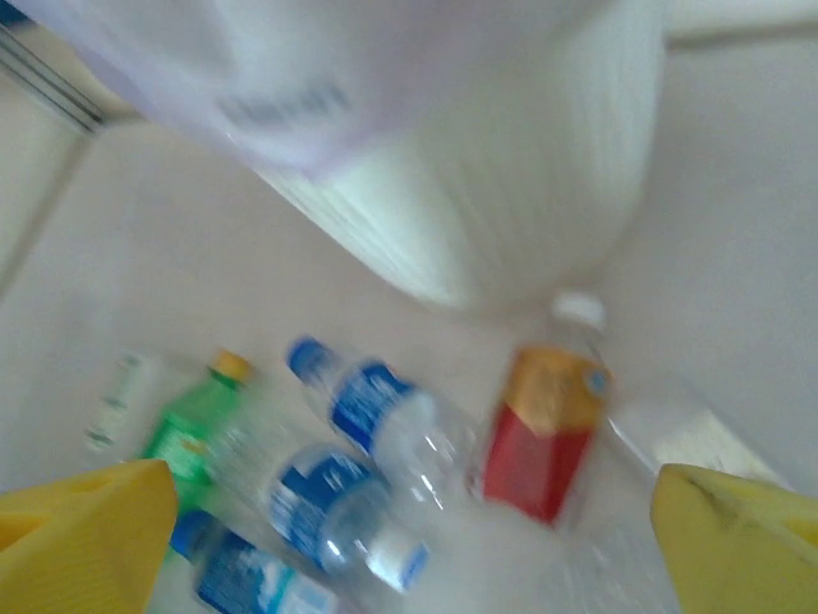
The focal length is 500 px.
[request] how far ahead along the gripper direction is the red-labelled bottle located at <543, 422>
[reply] Approx. 138 mm.
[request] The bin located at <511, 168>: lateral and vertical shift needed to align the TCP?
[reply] Right 40 mm, up 31 mm.
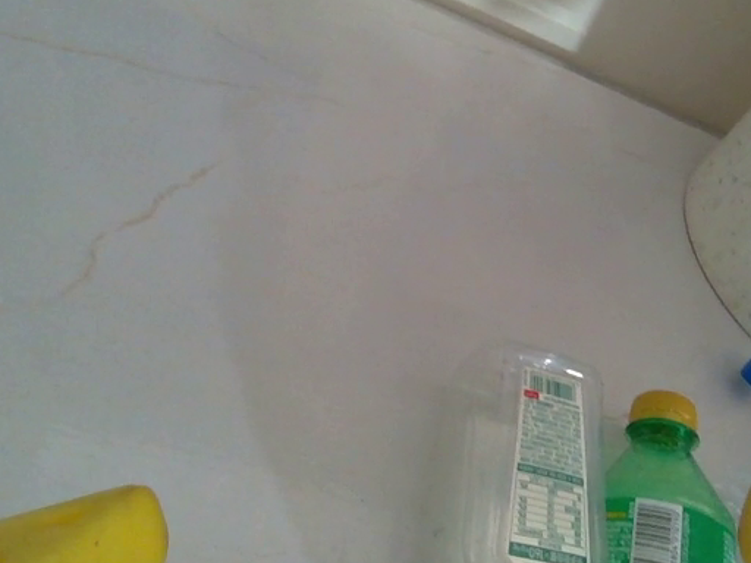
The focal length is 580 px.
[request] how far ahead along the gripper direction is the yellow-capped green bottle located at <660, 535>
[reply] Approx. 83 mm.
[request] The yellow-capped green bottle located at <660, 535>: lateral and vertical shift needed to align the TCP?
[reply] Right 78 mm, down 97 mm.
